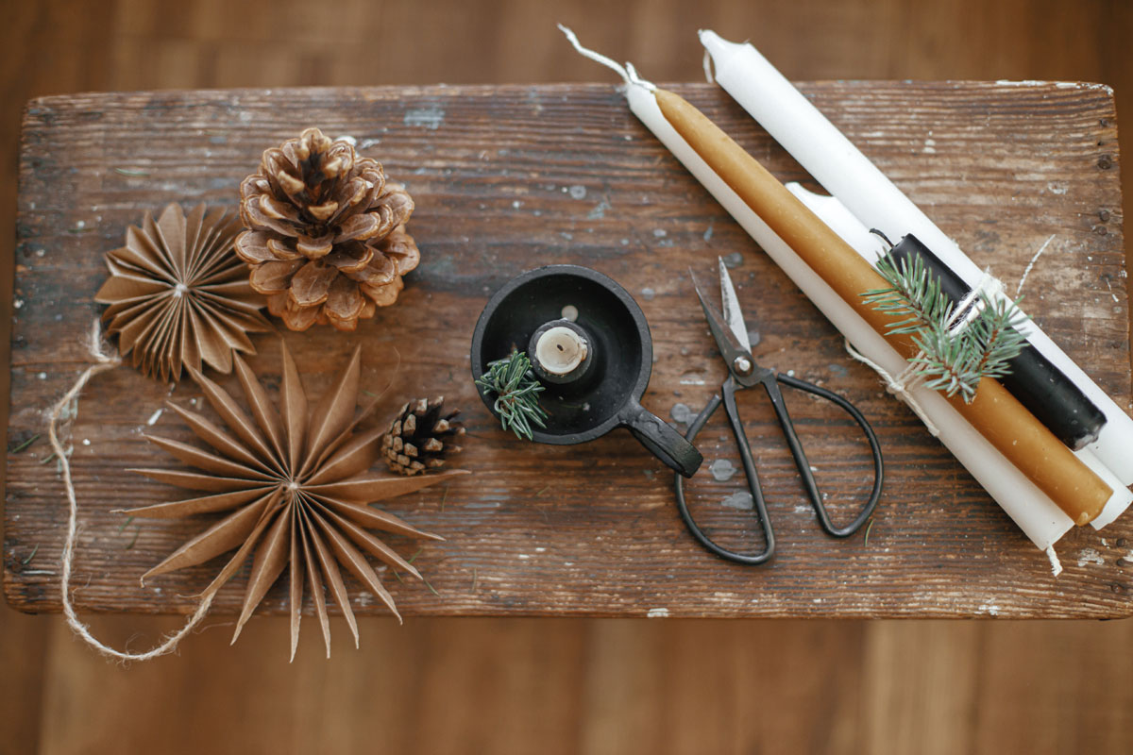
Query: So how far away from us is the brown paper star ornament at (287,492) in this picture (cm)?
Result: 39.5
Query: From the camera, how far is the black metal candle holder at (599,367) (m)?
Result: 0.387
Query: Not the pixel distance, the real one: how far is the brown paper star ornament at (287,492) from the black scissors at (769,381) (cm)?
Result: 21.2
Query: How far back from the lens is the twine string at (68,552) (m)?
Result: 0.401
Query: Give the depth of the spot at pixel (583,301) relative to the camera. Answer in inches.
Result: 15.5
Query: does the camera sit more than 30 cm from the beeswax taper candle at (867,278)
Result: Yes
